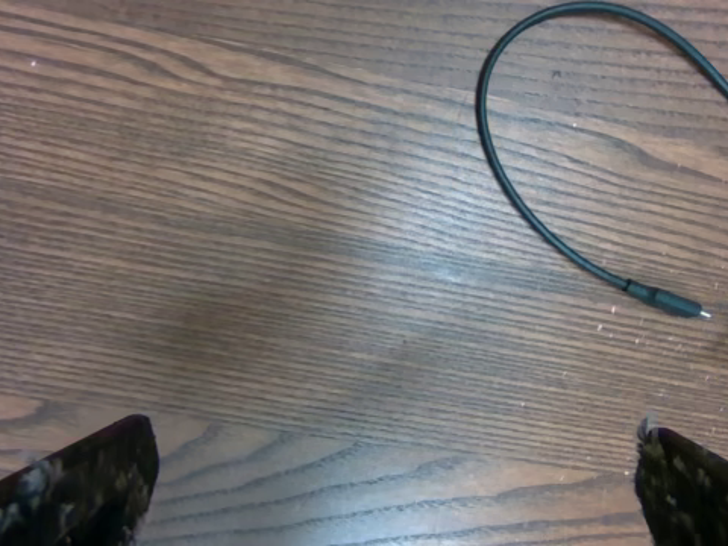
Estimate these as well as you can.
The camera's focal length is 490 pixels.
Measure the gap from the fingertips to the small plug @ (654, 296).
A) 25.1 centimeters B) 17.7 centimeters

B

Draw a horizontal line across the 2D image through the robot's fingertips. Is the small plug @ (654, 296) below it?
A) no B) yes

A

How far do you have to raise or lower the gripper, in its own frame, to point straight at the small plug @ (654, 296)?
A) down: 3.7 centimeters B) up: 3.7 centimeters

A

